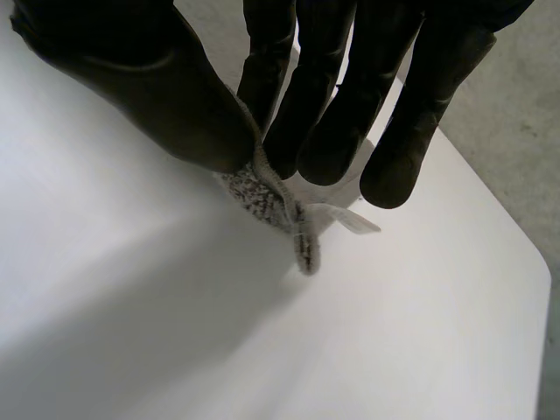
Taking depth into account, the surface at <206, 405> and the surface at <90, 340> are 0.079 m apart.
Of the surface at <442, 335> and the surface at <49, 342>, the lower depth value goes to the surface at <49, 342>.
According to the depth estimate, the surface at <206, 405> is 0.208 m from the camera.
